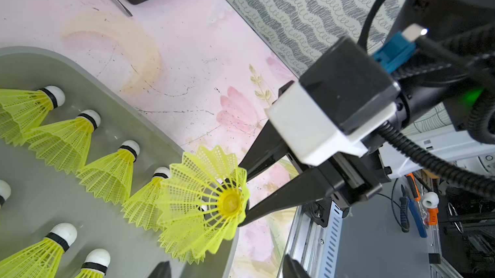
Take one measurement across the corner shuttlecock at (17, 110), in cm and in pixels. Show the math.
Actual size ~ 6.0 cm
Edges: (17, 89), (19, 145)
Size in pixels = sqrt((19 - 17)**2 + (145 - 89)**2) = 56 px
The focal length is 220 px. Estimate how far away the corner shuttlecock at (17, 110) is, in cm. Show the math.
Distance = focal length * actual size / size in pixels = 220 * 6.0 / 56 = 23.6 cm
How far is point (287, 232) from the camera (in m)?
0.431
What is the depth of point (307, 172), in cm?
16.0
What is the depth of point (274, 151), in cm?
17.8
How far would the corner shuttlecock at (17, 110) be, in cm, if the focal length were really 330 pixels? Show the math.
Distance = focal length * actual size / size in pixels = 330 * 6.0 / 56 = 35.4 cm
